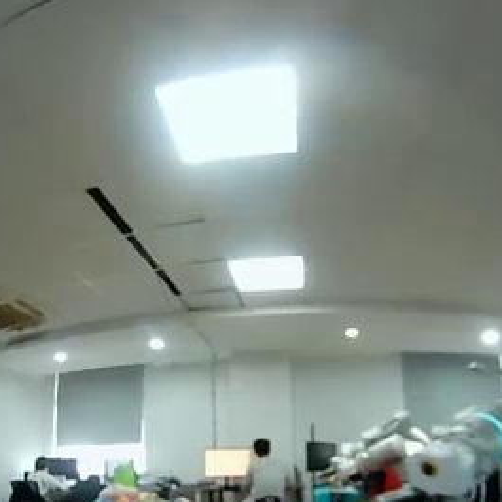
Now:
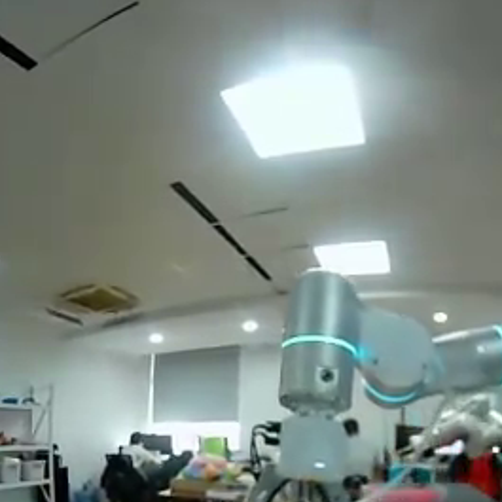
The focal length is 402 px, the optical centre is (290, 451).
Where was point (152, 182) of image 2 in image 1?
[68, 188]
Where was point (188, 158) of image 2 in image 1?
[109, 162]
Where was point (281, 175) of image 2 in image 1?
[203, 182]
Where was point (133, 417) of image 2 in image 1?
[37, 441]
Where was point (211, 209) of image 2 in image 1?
[125, 218]
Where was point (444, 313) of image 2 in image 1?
[356, 328]
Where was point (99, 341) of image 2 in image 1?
[2, 360]
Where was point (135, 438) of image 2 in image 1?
[40, 463]
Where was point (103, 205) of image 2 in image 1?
[14, 211]
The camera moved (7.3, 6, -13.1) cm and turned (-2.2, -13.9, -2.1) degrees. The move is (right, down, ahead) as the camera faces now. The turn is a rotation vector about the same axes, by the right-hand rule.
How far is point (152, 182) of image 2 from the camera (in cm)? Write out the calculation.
In image 1: (68, 188)
Lens distortion: too large to triangulate
Depth ≈ 195.0 cm
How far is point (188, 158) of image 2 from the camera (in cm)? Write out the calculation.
In image 1: (109, 162)
Lens distortion: too large to triangulate
Depth ≈ 175.7 cm
